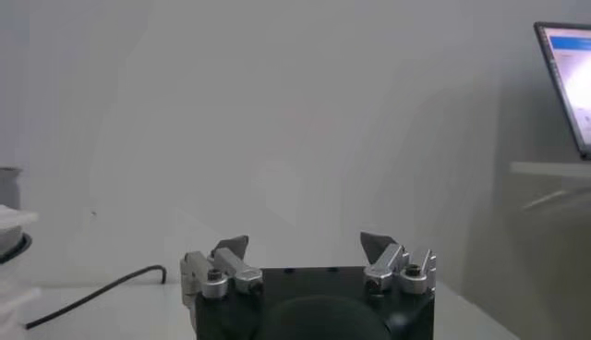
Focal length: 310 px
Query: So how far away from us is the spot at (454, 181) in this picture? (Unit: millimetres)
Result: About 581 millimetres from the camera.
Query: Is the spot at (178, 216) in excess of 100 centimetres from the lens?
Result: nope
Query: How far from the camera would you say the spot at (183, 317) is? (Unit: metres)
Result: 0.433 metres from the camera.
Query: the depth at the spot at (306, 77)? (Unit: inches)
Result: Maybe 21.0 inches.
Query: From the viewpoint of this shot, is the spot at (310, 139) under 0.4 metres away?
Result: nope
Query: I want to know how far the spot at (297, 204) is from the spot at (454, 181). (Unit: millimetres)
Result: ~303 millimetres
